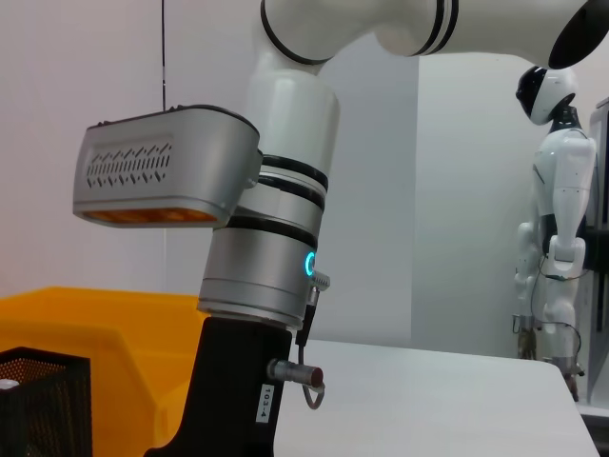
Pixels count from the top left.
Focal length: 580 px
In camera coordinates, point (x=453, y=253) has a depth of 254 centimetres.
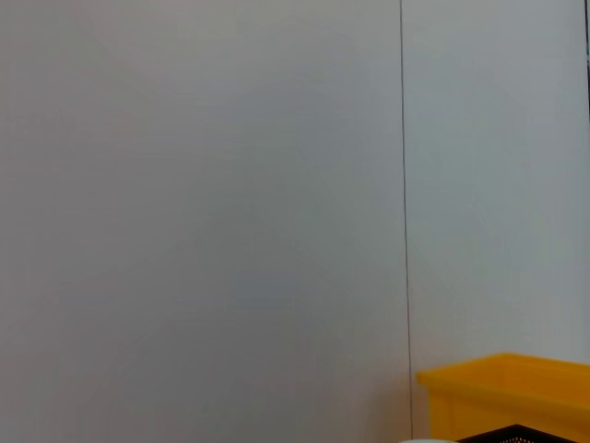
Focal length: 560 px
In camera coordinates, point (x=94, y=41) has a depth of 39 centimetres.
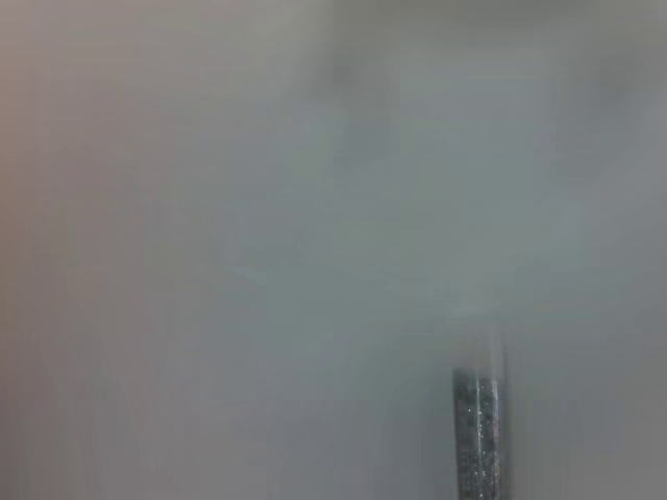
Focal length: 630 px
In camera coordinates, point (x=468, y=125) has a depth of 20 centimetres.
